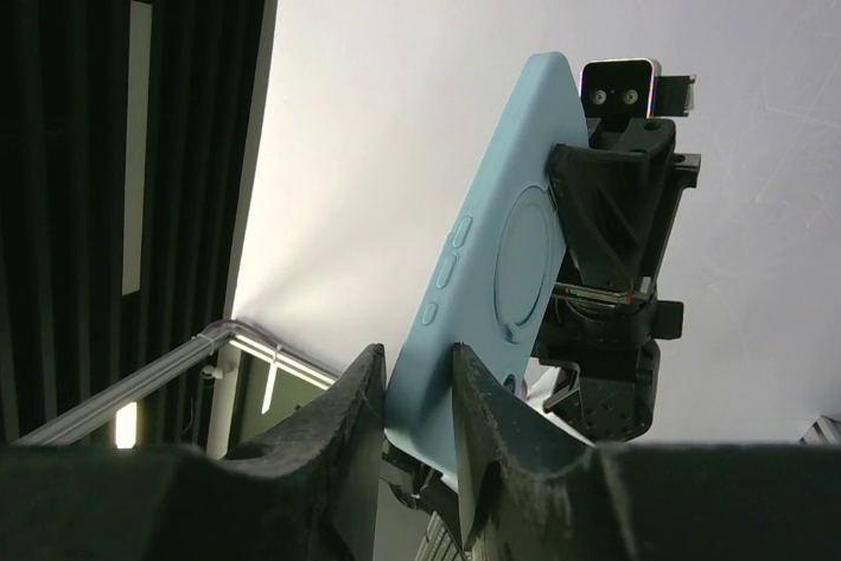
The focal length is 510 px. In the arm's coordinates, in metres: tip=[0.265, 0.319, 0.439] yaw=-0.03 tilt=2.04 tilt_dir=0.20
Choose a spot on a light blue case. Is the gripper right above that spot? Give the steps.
Light blue case: at (488, 293)
Spot straight below the gripper: (418, 353)
Offset right in the image ≈ 0.031 m
Offset up in the image ≈ 0.006 m
Image right, in the arm's axes = (cos(yaw), sin(yaw)) = (cos(-0.03), sin(-0.03)) = (1.000, -0.030)
Image up, in the arm's axes = (-sin(yaw), cos(yaw)) = (0.030, 1.000)
Move = offset right · image right + offset up · image up = 0.031 · (1.000, -0.030) + 0.006 · (0.030, 1.000) = (0.031, 0.005) m
Goal = tip + move = (0.265, 0.319) + (0.031, 0.005) = (0.296, 0.324) m
Length of the move = √(0.031² + 0.005²) = 0.031 m
Lined up (within 0.02 m)? 0.031 ≥ 0.02, so no
